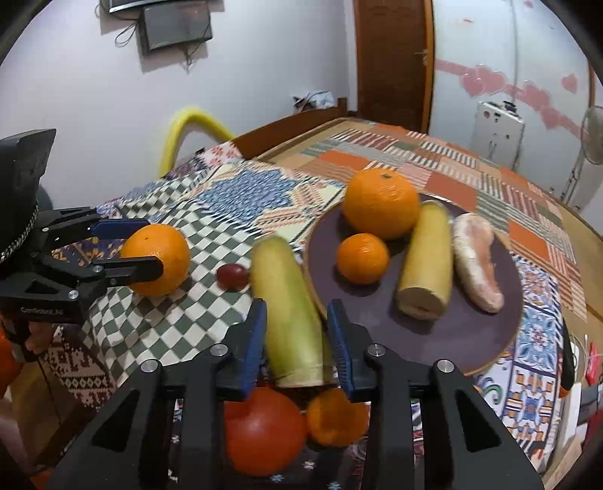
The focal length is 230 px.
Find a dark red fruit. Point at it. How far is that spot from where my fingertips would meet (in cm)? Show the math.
Where the fingertips would meet: at (296, 315), depth ≈ 12.9 cm
Dark red fruit: at (233, 276), depth ≈ 17.9 cm
Ahead = object depth − fingertip depth = 17.9 − 12.9 = 5.0 cm
Right of the fingertips ≈ -4.9 cm
Down from the fingertips ≈ -1.6 cm
Distance = √(ahead² + right² + down²) = √(5.0² + (-4.9)² + (-1.6)²) = 7.2 cm
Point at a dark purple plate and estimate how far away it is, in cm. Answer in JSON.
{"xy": [472, 337], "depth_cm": 11.6}
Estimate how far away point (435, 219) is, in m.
0.17
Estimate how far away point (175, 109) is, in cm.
96.7
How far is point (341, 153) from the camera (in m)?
0.80
